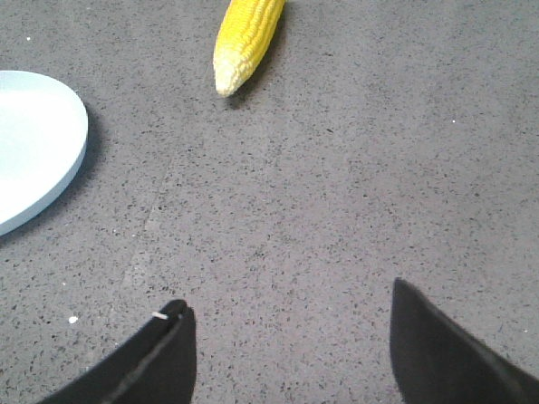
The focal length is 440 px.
In the approach direction, what's the distance between the fingertips and the plate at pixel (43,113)? Roughly is fine.
Something like 28 centimeters.

Check whether the corn sits less than 20 centimeters away from the jaw tips. Reply YES or NO.
NO.

What translation, sideways and vertical only, points the jaws at the plate? Roughly is fine.
Adjust 21 centimeters left and 1 centimeter up.

